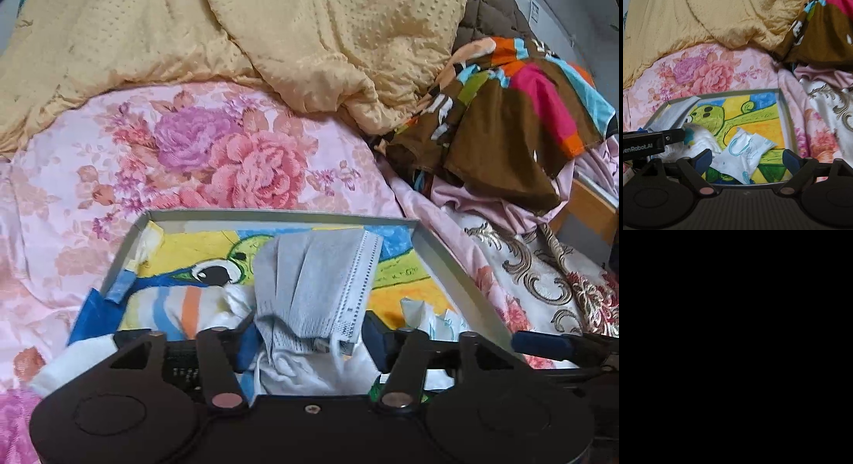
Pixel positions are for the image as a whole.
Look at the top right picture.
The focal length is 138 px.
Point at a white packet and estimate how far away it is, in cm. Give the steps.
Location: (745, 156)
Endpoints: (728, 144), (758, 165)
Size in the image = √((758 - 728)² + (165 - 144)²) = 37 px
Physical size ≈ 5.2 cm
Distance from the camera = focal length × physical size / size in the image = 138 × 5.2 / 37 = 19.4 cm
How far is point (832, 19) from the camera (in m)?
0.217
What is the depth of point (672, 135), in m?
0.162
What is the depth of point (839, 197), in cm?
4.4
